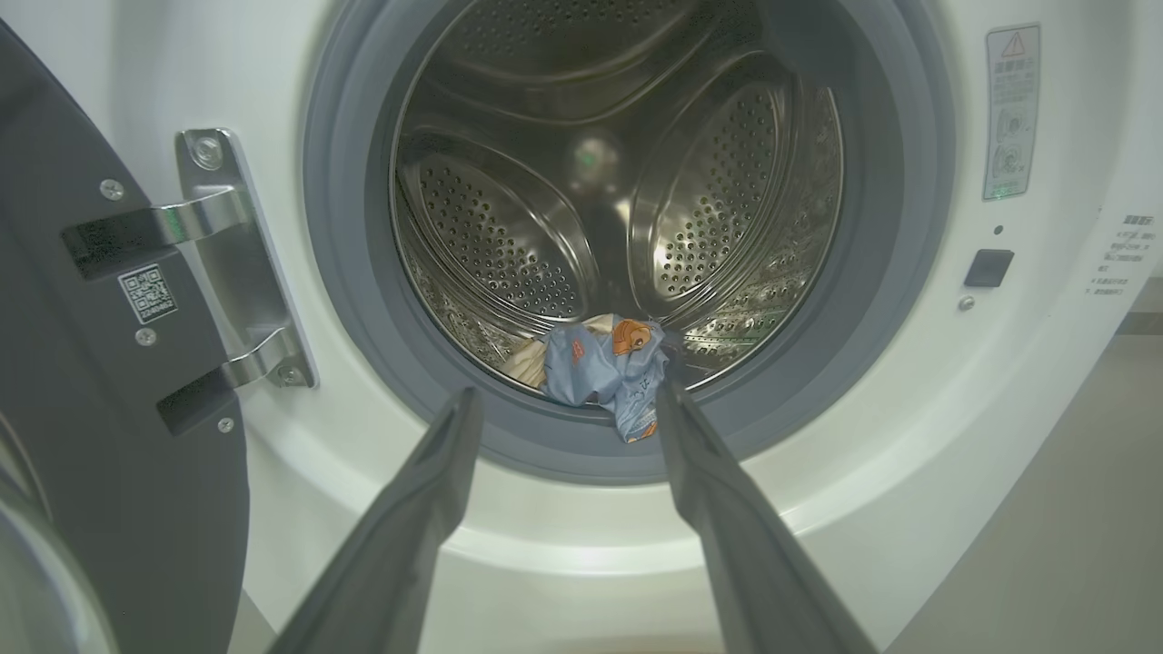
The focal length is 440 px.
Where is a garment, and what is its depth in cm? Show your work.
Location: (603, 357)
Endpoints: (575, 405), (624, 319)
Size in the image = √((624 − 575)² + (405 − 319)²) = 99 px
Actual size ≈ 8.1 cm
Depth = focal length × actual size / size in the image = 440 × 8.1 / 99 = 36.0 cm
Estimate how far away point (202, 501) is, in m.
0.197
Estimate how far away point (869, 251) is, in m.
0.253
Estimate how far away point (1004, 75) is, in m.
0.195
